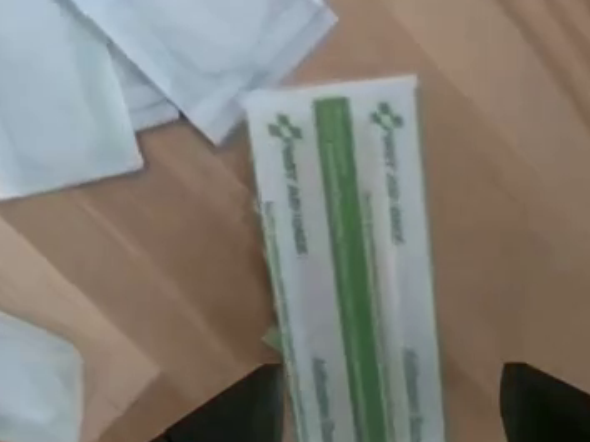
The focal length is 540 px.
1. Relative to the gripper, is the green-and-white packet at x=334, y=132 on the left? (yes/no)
Yes.
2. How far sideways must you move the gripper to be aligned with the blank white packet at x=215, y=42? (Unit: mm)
37 mm to the left to line up with the blank white packet at x=215, y=42.
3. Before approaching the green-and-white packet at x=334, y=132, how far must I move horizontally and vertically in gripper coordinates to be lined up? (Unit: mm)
To line the gripper up with the green-and-white packet at x=334, y=132 in its own frame, it should move 14 mm to the left and 47 mm up.
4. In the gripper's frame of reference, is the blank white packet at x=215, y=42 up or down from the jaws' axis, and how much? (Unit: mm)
For the arm to point straight at the blank white packet at x=215, y=42, its up/down shift in the gripper frame is 65 mm up.
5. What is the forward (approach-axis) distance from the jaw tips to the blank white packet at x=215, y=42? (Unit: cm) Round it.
2 cm in the pointing direction.
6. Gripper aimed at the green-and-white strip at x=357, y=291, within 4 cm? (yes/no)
Yes.
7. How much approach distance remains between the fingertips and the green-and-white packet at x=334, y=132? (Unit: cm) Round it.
2 cm.
